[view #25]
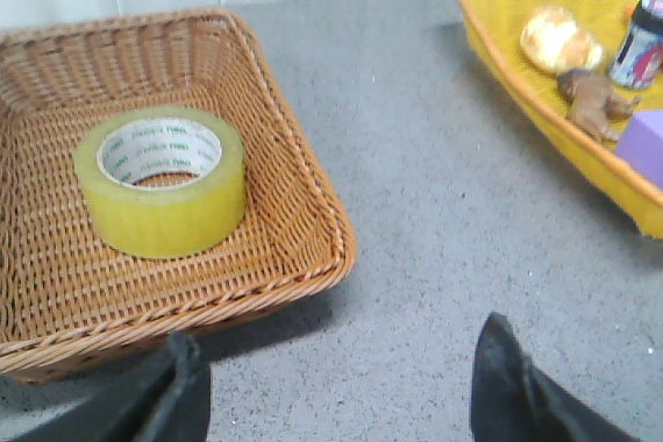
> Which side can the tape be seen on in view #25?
Left.
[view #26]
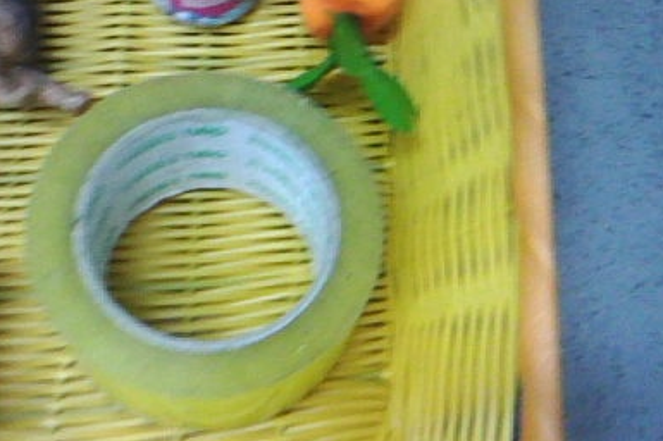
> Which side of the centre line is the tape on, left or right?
Left.
